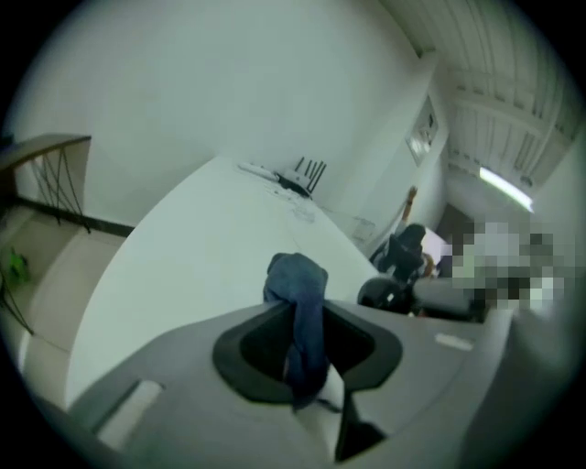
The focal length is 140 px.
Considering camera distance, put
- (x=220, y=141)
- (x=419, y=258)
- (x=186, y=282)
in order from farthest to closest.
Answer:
(x=419, y=258), (x=220, y=141), (x=186, y=282)

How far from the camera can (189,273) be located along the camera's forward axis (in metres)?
0.145

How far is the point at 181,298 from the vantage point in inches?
4.65

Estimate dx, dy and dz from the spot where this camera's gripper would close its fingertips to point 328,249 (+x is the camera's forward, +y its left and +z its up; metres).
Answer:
(0.280, -0.080, 0.005)

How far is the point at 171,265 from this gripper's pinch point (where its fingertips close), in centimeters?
17.1

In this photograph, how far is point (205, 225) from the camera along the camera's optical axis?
22.5 cm

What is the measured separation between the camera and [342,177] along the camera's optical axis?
1115 millimetres

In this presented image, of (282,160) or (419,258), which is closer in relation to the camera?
(282,160)

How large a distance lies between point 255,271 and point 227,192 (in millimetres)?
281

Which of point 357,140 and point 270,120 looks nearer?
point 270,120

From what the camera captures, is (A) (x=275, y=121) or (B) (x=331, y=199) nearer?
(A) (x=275, y=121)

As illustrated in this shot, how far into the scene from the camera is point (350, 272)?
34.4 cm

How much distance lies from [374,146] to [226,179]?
3.968 feet

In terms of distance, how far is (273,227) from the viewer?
1.120 ft

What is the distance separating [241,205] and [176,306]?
0.288 m

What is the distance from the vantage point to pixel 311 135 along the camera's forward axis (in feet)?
2.754

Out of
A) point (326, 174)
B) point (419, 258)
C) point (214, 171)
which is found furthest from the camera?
point (419, 258)

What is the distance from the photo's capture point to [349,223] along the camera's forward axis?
1.189m

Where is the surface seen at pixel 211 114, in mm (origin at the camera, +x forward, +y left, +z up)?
(566, 494, 674)

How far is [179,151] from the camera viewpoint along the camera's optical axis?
0.603 meters

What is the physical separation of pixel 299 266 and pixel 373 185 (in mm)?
1180

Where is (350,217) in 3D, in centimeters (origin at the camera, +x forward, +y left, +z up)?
(115.1, -45.5, 13.4)

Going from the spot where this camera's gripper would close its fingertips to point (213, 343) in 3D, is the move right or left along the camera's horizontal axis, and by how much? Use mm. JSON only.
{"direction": "left", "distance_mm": 46}

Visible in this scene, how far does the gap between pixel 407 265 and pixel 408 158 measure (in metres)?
1.167

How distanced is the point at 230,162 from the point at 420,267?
80.44 inches

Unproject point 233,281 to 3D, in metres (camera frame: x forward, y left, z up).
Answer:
(0.173, 0.087, -0.067)

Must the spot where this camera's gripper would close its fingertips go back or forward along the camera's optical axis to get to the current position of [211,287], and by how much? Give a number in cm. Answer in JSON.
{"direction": "forward", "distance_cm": 3.9}
